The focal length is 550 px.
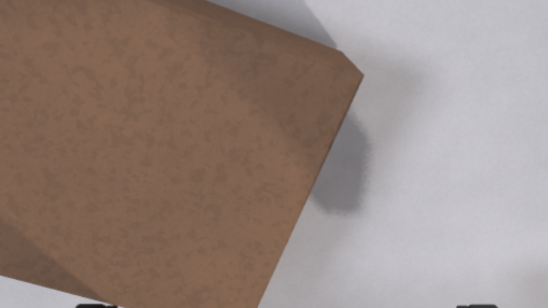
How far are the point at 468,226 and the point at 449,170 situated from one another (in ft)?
0.056

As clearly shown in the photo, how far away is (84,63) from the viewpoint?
0.093m

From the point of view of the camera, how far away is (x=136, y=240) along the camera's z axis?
107mm

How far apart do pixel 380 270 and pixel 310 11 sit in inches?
2.69

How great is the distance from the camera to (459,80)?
12.4 cm

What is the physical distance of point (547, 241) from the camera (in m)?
0.143

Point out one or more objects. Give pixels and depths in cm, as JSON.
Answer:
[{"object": "box", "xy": [133, 143], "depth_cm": 9.9}]

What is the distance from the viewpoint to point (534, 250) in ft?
0.470

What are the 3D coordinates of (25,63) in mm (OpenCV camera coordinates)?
(-42, -16, 92)

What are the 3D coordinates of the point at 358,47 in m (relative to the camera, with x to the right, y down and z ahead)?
(0.018, -0.023, 0.119)

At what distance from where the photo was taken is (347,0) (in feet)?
0.377

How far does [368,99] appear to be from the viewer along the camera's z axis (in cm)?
12.4

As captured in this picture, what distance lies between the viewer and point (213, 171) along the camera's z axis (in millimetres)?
103

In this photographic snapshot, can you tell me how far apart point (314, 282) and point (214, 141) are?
5.8cm
